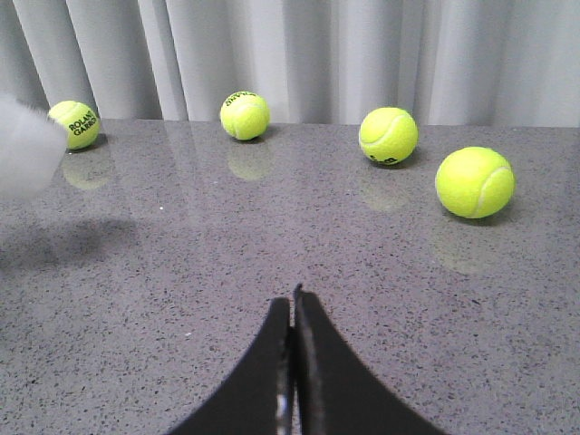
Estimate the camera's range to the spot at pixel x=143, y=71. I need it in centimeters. 73.6 centimeters
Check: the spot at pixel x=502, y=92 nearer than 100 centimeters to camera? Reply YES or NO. YES
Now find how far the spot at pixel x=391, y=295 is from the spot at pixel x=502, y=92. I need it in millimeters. 420 millimeters
